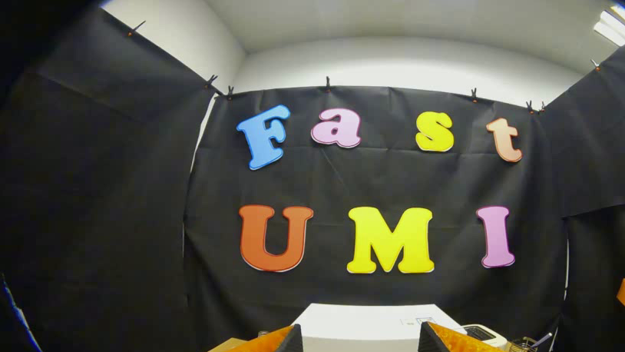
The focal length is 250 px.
Operator: Where along the depth axis is pixel (229,91), counting from the camera? Use metres. Return JSON.
Robot: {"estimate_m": 1.28}
Operator: Where along the depth axis is pixel (458,43), counting from the camera? Use metres. Return JSON.
Robot: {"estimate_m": 1.60}
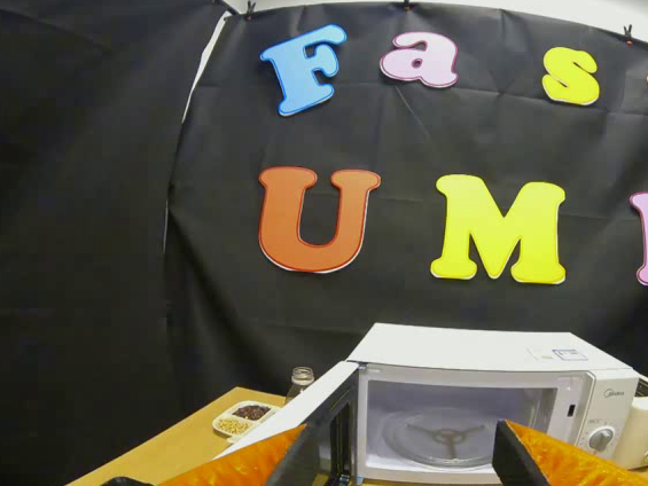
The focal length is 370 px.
Operator: Where along the depth axis is pixel (624,464), counting from the camera? Use metres. Return JSON.
Robot: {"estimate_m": 0.33}
Operator: Where along the depth axis is pixel (371,233), counting from the camera? Use metres. Return JSON.
Robot: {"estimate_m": 0.87}
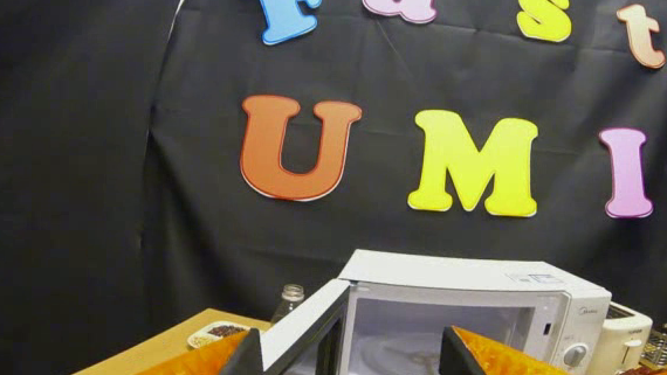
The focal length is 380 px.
Operator: Where along the depth axis is pixel (439,199), counting from the camera? Use metres. Return JSON.
Robot: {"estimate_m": 0.88}
Operator: Where along the depth axis is pixel (659,50), counting from the camera? Use metres. Return JSON.
Robot: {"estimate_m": 0.79}
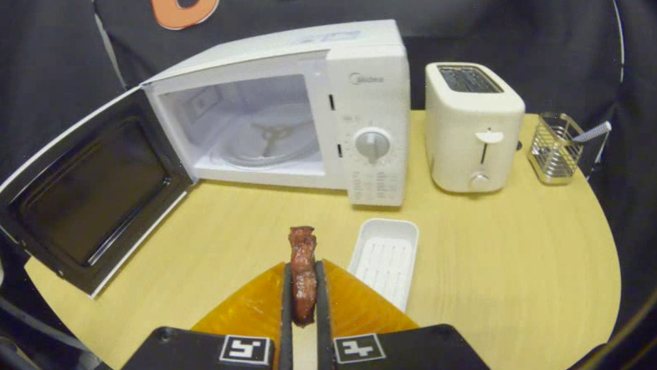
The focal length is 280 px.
Operator: Where along the depth axis is pixel (99,295), counting from the camera? Use metres. Return JSON.
Robot: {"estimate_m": 0.29}
Operator: Where along the depth axis is pixel (461,305), counting from the camera? Use metres. Return JSON.
Robot: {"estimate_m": 0.26}
